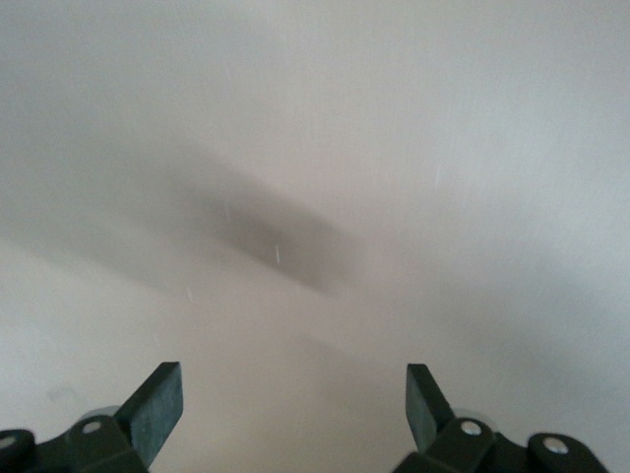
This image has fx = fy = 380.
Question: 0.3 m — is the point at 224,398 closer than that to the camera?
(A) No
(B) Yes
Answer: (B)

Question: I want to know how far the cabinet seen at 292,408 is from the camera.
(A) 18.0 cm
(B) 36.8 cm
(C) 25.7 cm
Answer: (C)

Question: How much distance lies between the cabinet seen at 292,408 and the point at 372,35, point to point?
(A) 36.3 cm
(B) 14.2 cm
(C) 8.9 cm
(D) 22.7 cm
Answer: (D)

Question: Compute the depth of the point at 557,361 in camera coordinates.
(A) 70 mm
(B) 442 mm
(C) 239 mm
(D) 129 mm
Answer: (C)

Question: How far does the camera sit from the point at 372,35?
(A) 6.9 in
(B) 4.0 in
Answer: (A)

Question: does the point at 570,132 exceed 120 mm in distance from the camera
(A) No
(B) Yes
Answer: (B)

